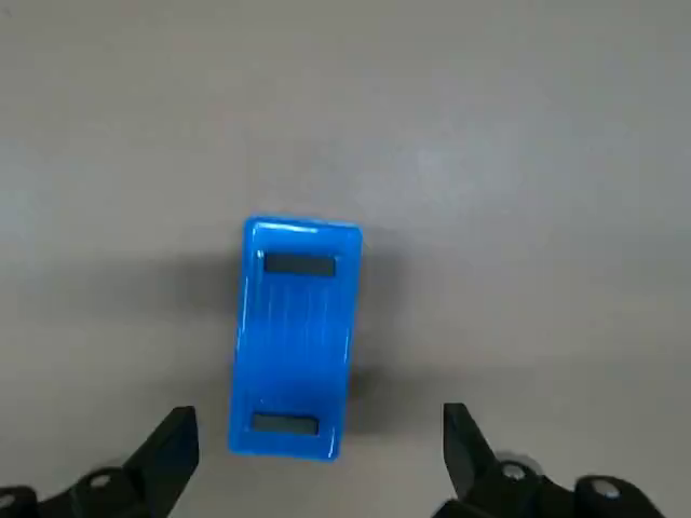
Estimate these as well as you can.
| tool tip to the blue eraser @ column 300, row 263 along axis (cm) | 2.9 |
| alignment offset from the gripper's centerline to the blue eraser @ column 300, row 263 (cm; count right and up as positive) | [-1.1, 5.0] |
